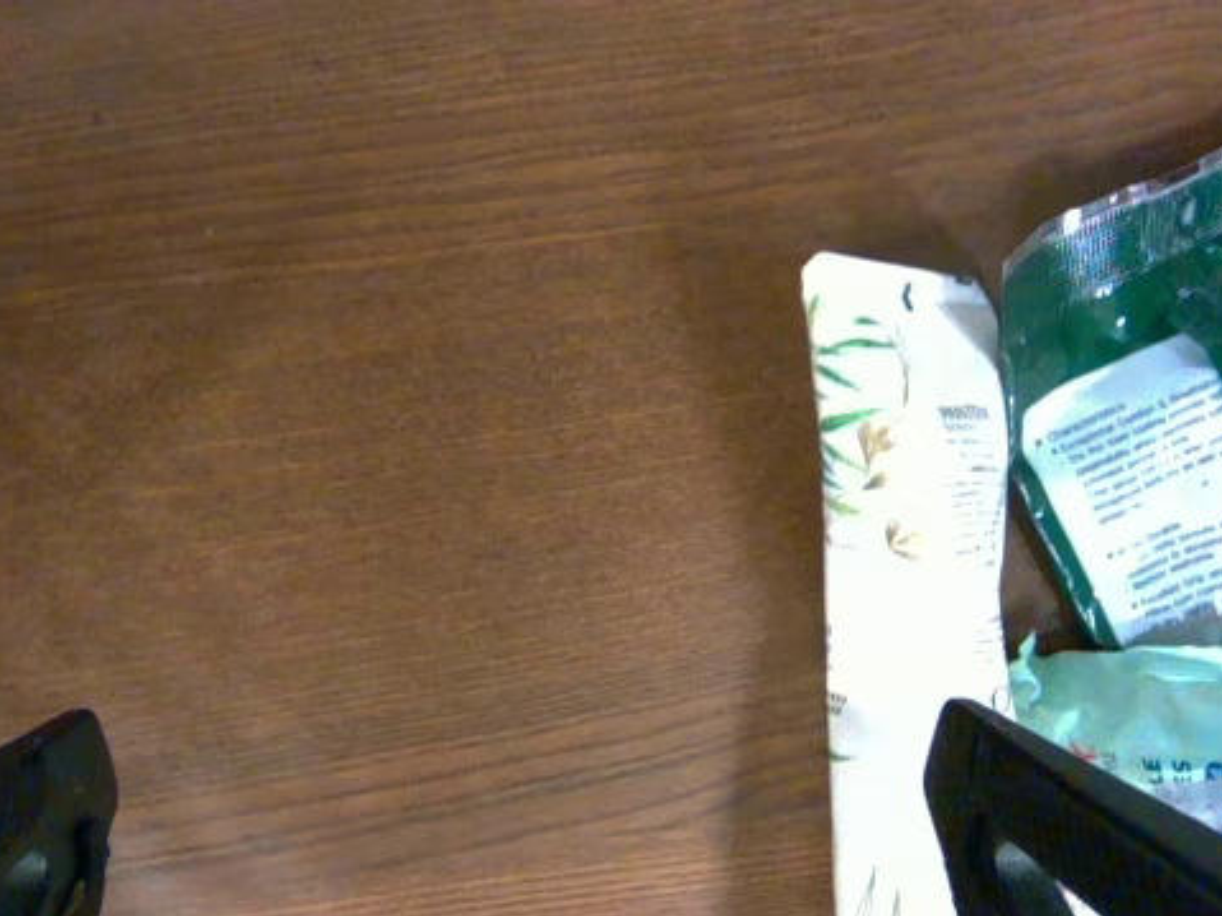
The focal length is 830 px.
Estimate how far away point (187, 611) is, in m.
0.24
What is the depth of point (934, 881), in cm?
21.1
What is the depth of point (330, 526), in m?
0.24
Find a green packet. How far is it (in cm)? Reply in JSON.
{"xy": [1172, 284], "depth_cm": 22.2}
